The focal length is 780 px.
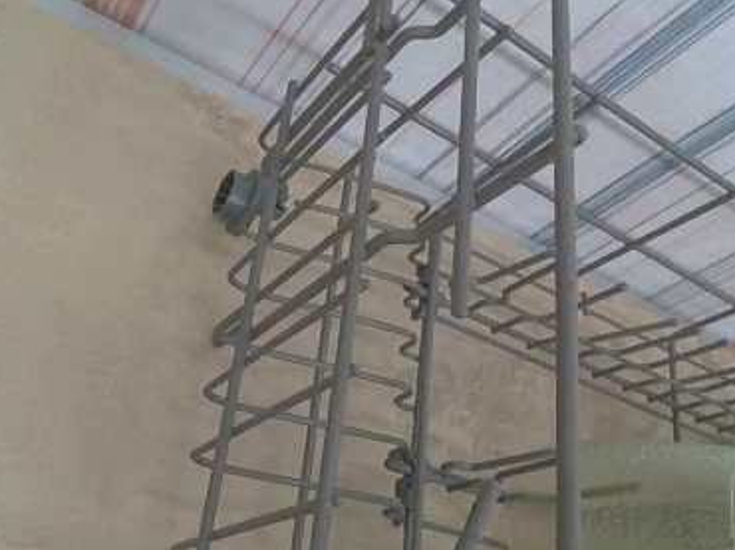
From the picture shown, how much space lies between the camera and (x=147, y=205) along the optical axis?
40.2cm

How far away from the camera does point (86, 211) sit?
380 mm

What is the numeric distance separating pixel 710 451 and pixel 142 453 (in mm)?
254

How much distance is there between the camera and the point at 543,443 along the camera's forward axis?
0.49 meters

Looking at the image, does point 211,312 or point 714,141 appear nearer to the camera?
point 211,312

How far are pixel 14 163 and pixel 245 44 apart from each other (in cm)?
16.4

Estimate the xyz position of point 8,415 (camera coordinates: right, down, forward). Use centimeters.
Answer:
(-15.1, 5.9, 32.0)

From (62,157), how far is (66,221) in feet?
0.12

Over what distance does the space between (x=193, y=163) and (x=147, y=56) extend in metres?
0.08

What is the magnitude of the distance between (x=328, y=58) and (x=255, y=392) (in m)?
0.21

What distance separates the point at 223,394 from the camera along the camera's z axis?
380mm

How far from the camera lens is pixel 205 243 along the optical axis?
0.41m

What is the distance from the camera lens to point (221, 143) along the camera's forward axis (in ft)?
1.46

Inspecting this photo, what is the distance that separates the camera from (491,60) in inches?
18.57

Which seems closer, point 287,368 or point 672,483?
point 672,483

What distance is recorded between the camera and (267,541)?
0.36 m

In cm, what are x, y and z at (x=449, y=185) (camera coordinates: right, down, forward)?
(5.8, -6.2, 55.5)

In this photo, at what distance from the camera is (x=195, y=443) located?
1.185ft

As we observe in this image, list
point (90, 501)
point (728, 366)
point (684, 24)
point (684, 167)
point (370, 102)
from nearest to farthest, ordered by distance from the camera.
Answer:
point (370, 102) < point (90, 501) < point (684, 24) < point (684, 167) < point (728, 366)

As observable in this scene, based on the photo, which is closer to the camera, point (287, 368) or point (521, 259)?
point (287, 368)

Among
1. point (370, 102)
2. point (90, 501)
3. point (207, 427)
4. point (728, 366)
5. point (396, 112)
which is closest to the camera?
point (370, 102)

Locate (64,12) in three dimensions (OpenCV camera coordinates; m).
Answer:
(-0.167, -0.143, 0.436)

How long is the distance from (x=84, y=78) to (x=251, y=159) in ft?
0.32
